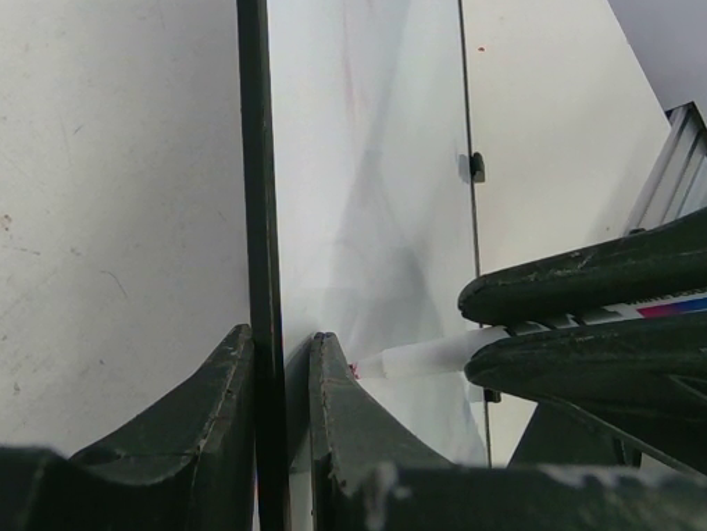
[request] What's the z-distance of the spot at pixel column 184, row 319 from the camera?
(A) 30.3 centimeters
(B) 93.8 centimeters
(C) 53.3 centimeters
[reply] A
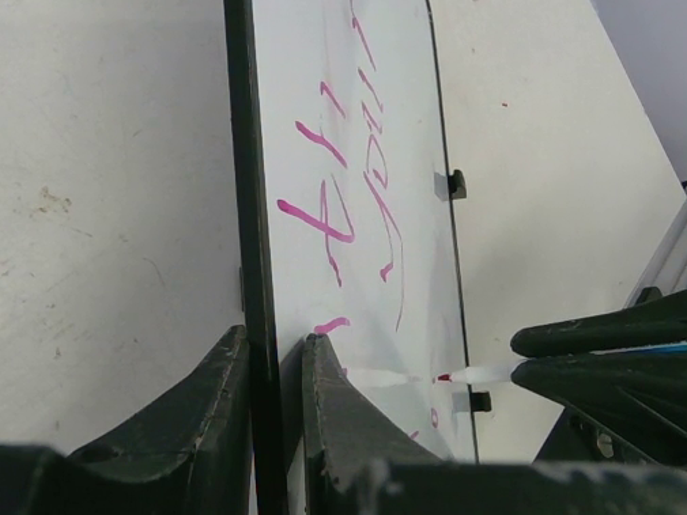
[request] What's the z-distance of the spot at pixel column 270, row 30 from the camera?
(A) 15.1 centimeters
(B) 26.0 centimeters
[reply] A
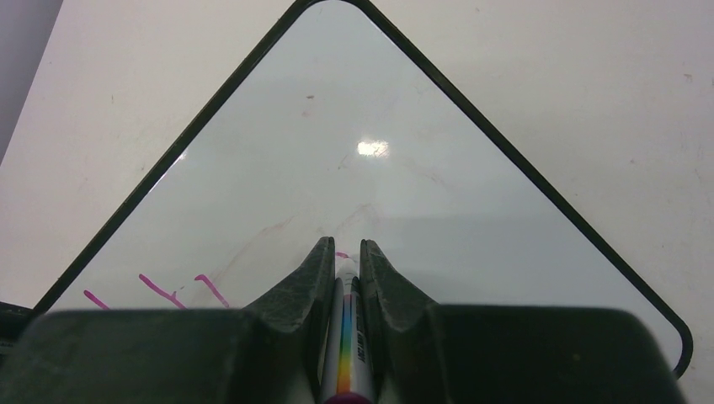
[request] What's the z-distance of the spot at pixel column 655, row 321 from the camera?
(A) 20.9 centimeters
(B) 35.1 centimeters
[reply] A
